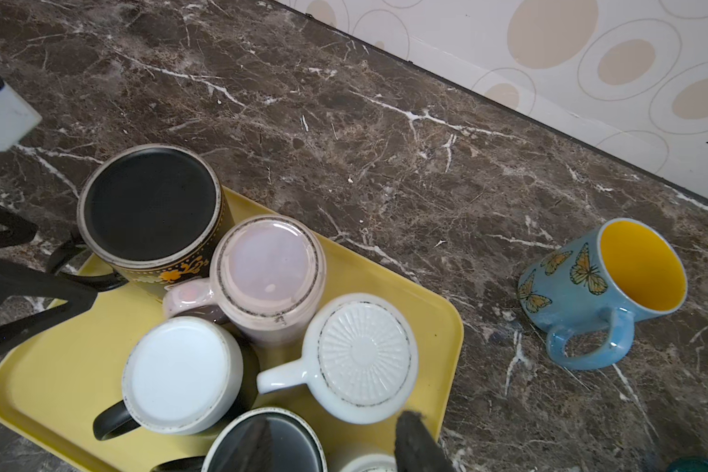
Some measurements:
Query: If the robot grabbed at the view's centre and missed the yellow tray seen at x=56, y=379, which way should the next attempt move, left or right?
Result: Left.
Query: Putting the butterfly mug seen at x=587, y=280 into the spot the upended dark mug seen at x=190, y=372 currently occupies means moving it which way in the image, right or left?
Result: Left.
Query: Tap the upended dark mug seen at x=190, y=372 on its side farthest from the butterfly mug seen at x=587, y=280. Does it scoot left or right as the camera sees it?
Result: Right.
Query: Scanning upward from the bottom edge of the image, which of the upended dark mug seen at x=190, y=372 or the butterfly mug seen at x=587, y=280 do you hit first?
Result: The upended dark mug.
